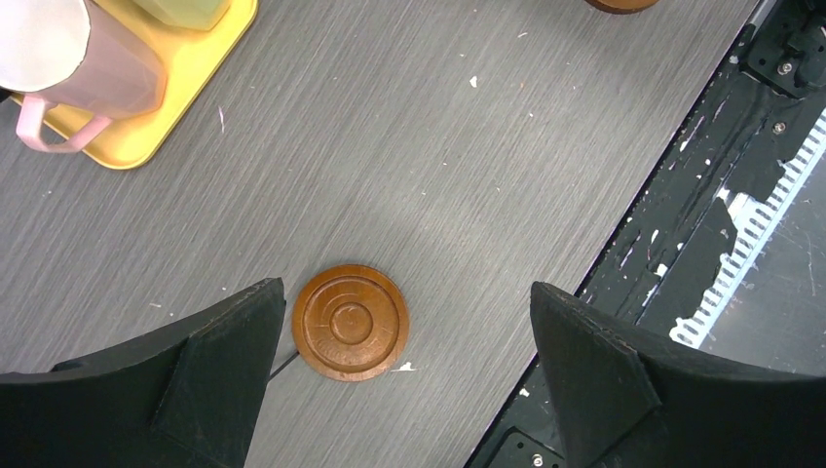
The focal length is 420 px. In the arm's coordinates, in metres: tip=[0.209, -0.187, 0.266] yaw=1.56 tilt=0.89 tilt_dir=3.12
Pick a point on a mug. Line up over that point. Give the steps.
Mug: pixel (78, 63)
Spot straight below the gripper: (406, 261)
Offset right in the image ≈ -0.224 m
Offset up in the image ≈ 0.138 m
Image right, in the arm's axes = (cos(yaw), sin(yaw)) = (cos(1.56), sin(1.56)) = (0.011, 1.000)
Image up, in the arm's axes = (-sin(yaw), cos(yaw)) = (-1.000, 0.011)
Move = offset right * image right + offset up * image up = -0.224 * (0.011, 1.000) + 0.138 * (-1.000, 0.011) = (-0.140, -0.222) m
Target = tip + move = (0.209, -0.187) + (-0.140, -0.222) = (0.069, -0.409) m
Distance to move = sqrt((-0.140)^2 + (-0.222)^2) = 0.262 m
Lined up already (within 0.02 m)? 0.262 >= 0.02, so no
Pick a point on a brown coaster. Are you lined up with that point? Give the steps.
Brown coaster: pixel (351, 324)
Spot straight below the gripper: (406, 261)
Offset right in the image ≈ -0.052 m
Offset up in the image ≈ -0.059 m
Image right, in the arm's axes = (cos(yaw), sin(yaw)) = (cos(1.56), sin(1.56)) = (0.011, 1.000)
Image up, in the arm's axes = (-sin(yaw), cos(yaw)) = (-1.000, 0.011)
Move = offset right * image right + offset up * image up = -0.052 * (0.011, 1.000) + (-0.059) * (-1.000, 0.011) = (0.058, -0.053) m
Target = tip + move = (0.209, -0.187) + (0.058, -0.053) = (0.267, -0.240) m
Distance to move = sqrt(0.058^2 + (-0.053)^2) = 0.079 m
Lined up (within 0.02 m)? 0.079 >= 0.02, so no
